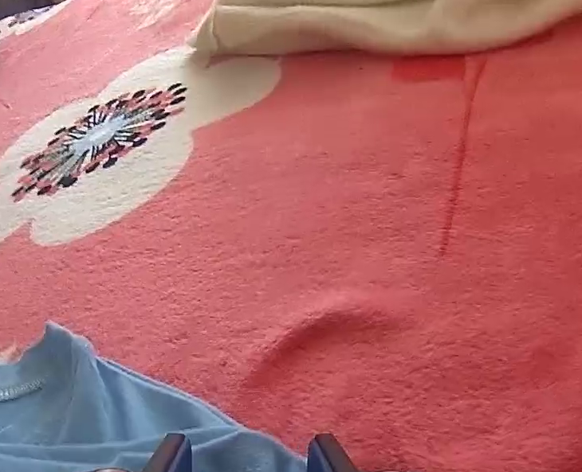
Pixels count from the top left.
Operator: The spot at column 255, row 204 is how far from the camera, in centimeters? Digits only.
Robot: 27.0
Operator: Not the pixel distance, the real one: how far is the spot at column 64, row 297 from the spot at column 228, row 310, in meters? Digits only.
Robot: 0.095
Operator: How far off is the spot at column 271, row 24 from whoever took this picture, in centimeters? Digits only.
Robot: 38.4
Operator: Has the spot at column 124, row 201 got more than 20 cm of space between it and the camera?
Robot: Yes
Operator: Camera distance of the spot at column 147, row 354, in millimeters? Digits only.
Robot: 217
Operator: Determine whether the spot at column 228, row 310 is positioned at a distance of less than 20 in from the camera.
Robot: Yes
